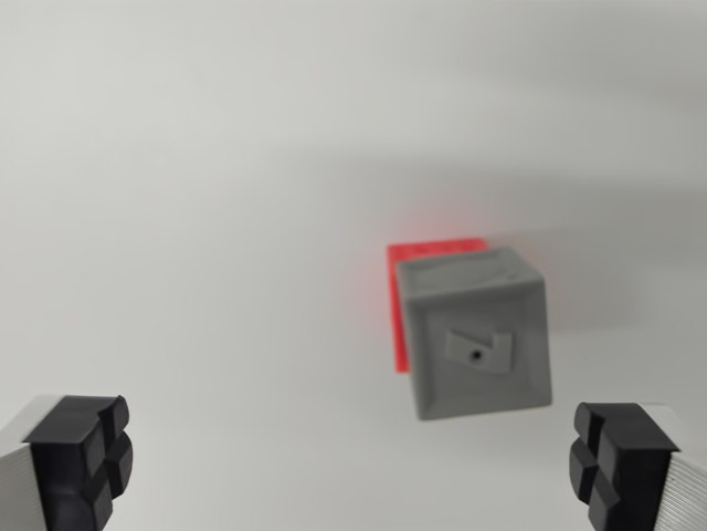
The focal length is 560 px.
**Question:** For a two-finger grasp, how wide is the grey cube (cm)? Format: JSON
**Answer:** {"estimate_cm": 6}

